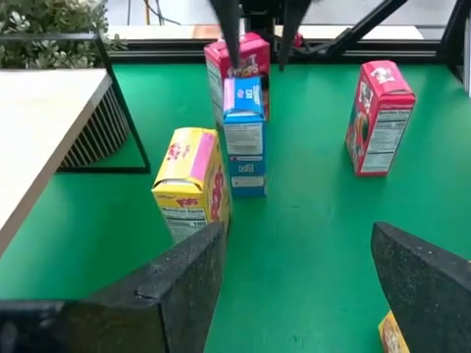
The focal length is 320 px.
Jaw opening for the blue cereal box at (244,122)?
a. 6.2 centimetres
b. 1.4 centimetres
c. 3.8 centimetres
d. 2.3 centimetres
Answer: c.
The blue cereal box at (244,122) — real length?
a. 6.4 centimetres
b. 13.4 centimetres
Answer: b.
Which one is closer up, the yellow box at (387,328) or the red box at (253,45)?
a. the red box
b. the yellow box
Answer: b.
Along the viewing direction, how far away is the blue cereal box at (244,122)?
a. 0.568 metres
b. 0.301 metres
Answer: b.
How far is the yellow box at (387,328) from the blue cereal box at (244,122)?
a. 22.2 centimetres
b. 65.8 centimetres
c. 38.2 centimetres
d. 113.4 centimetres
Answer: a.
